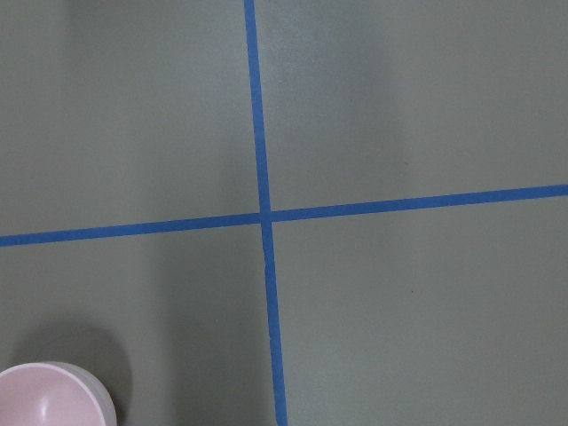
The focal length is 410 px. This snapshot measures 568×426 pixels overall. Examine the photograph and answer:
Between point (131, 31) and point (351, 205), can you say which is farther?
point (131, 31)

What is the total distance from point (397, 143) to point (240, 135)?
14.7 centimetres

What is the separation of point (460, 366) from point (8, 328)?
0.419m

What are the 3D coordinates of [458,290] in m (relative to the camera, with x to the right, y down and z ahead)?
(0.156, 0.071, 0.366)

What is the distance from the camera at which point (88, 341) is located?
0.382 meters

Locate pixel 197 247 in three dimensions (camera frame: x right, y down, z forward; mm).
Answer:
(-81, 33, 382)

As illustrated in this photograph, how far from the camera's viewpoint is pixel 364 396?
363 millimetres

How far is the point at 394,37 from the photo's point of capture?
0.387 meters

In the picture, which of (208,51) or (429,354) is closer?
(429,354)

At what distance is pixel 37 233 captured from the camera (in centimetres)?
39.2

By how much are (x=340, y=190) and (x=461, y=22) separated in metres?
0.195

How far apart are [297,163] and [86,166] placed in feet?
0.668

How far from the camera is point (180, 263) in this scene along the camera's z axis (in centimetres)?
38.2

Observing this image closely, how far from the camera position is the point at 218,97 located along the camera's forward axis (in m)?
0.392

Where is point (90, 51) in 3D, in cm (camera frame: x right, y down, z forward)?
(-19.2, -15.8, 40.4)

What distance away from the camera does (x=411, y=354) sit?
364mm

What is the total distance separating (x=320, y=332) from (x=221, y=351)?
0.092m

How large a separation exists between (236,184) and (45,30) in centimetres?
25.0

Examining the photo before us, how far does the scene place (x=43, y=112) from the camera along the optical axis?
1.316ft

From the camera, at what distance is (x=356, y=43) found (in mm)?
388

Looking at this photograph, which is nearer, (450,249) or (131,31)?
(450,249)
